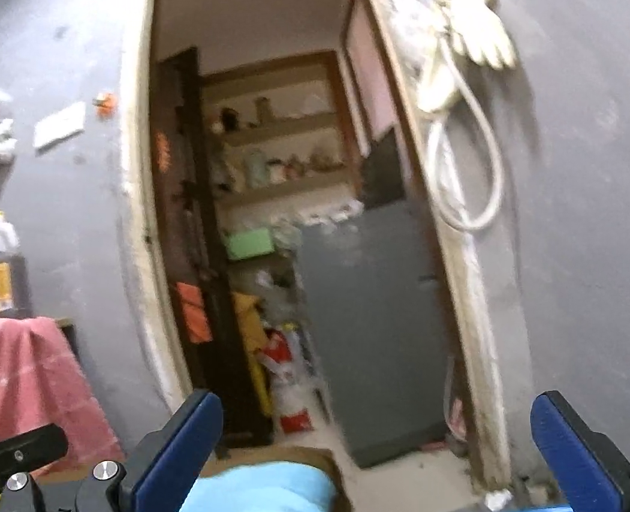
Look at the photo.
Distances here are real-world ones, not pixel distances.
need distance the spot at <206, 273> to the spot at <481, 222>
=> Estimated: 1215 millimeters.
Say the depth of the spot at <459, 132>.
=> Around 796 millimeters.
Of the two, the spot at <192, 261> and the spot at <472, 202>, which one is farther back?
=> The spot at <192, 261>, it's more distant.
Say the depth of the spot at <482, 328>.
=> Estimated at 778 millimeters.
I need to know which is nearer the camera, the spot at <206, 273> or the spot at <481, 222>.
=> Going with the spot at <481, 222>.
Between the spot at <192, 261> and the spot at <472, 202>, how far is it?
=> 1221 millimeters
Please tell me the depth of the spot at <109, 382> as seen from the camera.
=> The spot at <109, 382> sits about 738 millimeters away.
